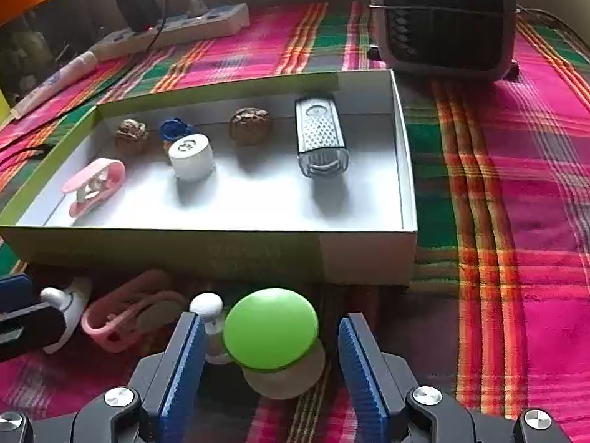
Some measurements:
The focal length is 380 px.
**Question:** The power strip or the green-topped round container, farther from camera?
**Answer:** The power strip.

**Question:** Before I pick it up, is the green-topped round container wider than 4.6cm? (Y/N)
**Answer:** N.

